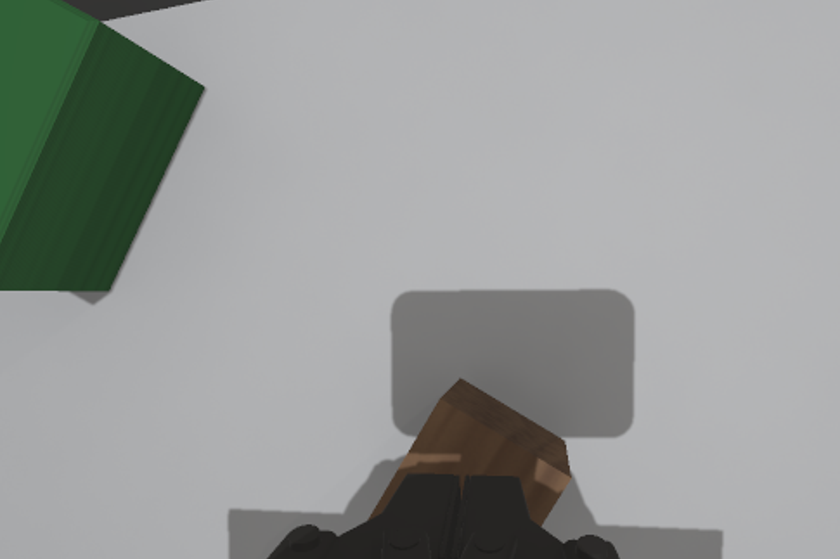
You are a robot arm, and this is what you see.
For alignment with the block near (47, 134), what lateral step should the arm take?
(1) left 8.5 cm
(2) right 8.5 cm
(1)
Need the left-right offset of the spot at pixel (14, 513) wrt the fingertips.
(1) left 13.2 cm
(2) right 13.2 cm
(1)
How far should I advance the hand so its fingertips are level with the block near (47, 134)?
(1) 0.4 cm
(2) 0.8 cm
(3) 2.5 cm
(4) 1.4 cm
(3)
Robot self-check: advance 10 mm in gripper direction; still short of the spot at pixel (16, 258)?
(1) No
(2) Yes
(2)
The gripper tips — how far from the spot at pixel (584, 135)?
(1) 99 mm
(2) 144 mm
(1)
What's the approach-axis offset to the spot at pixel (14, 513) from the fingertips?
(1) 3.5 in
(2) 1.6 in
(2)
